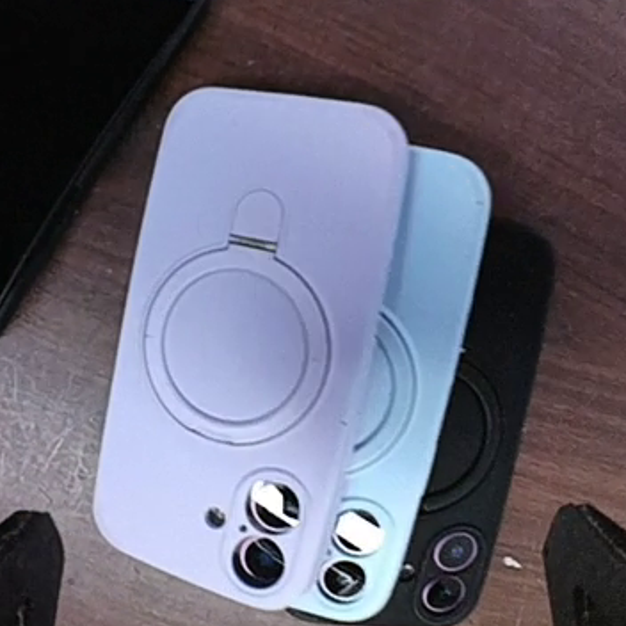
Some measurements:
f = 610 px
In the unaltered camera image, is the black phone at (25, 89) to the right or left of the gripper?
Left.
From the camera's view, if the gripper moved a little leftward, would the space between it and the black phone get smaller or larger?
Smaller.
